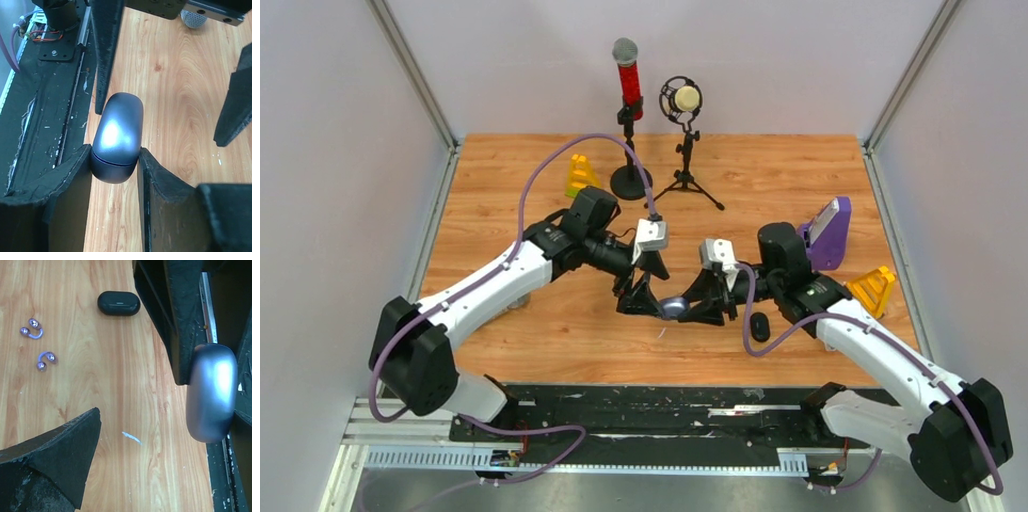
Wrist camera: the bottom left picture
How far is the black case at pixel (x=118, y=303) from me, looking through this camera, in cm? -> 35.6cm
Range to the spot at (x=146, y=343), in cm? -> 36.8cm
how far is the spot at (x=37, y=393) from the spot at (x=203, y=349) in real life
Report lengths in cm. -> 26.6cm
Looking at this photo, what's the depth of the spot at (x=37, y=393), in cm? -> 33.6cm
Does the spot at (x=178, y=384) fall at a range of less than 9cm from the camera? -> no
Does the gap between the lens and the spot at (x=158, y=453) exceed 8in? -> yes
